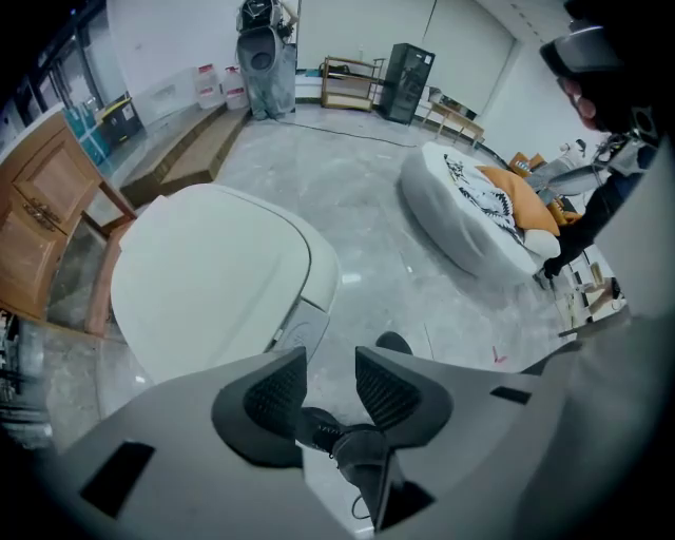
lens-to-surface at (x=313, y=201) distance (cm)	70.2
the surface at (x=449, y=305) distance from viewpoint (cm)	53.7
camera depth of the surface at (x=467, y=214) (cm)	46.1
the surface at (x=273, y=316) depth (from camera) (cm)	11.1
